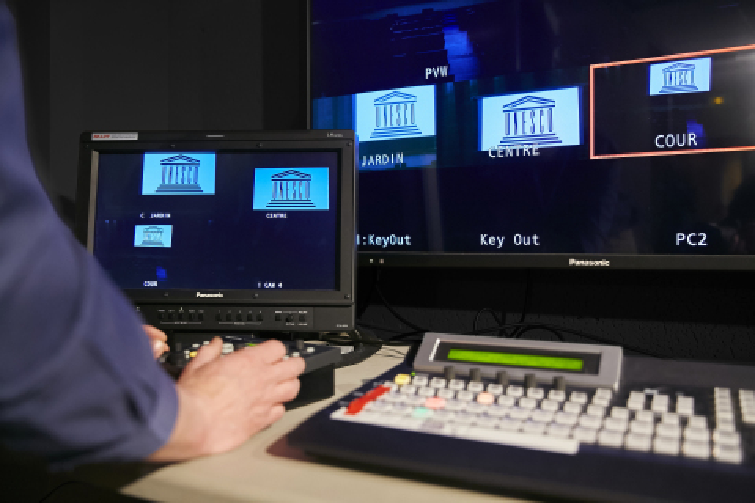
How far does the camera sit from the computer keyboard at (563, 417) (inches)? Digits only.
Answer:
25
From the small lcd monitor at (225, 225), how far is the computer keyboard at (563, 417) (inches)? Digits only.
Answer:
22
Less than 70 inches from the camera: is that where the small lcd monitor at (225, 225) is?
Answer:
Yes
